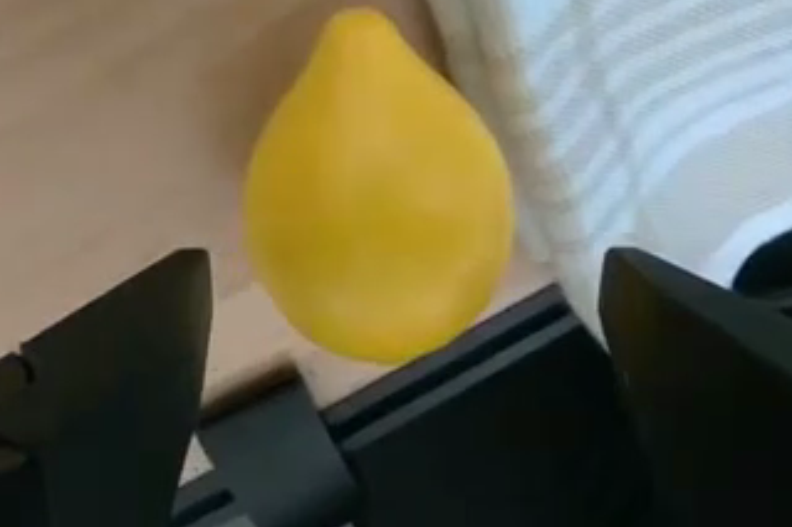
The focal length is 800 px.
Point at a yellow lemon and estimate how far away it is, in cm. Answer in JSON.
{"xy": [377, 196], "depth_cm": 10.9}
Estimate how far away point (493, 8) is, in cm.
12.0
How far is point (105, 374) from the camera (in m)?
0.070
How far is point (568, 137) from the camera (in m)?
0.136
